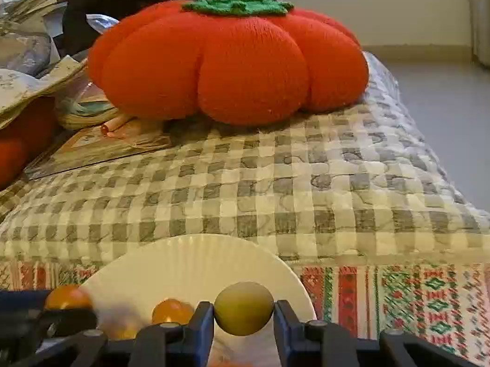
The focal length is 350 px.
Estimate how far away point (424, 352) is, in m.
0.076
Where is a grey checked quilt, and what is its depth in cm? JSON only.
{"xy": [245, 179], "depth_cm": 27.6}
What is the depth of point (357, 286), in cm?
23.1
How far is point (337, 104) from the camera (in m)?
0.336
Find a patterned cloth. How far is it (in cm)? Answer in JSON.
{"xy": [479, 314], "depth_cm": 19.2}
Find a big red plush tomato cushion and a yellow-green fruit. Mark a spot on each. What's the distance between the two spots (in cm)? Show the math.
Big red plush tomato cushion: pixel (227, 62), depth ≈ 28.9 cm
Yellow-green fruit: pixel (244, 308), depth ≈ 12.5 cm
Difference across the image ≈ 18.1 cm
Depth difference = 28.9 - 12.5 = 16.4 cm
Distance = √(difference across the image² + depth difference²) = √(18.1² + 16.4²) = 24.4 cm
